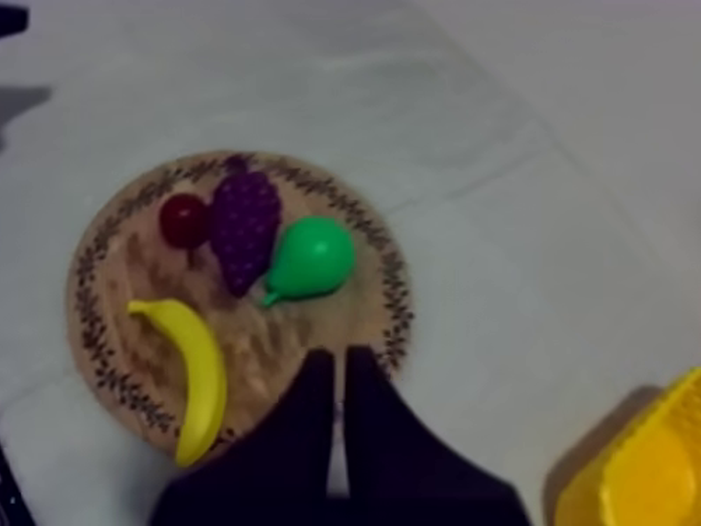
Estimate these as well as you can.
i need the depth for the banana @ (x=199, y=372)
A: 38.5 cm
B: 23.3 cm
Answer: A
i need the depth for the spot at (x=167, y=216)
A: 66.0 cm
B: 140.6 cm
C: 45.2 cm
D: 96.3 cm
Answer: C
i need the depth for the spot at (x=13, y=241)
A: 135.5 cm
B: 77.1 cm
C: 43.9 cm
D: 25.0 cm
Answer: C
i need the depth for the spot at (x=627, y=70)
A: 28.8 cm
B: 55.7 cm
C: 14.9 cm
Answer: B
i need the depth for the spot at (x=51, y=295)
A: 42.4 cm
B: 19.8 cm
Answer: A
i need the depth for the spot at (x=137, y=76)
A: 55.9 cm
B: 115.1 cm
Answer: A
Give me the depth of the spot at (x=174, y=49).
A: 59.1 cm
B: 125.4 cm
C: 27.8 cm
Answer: A
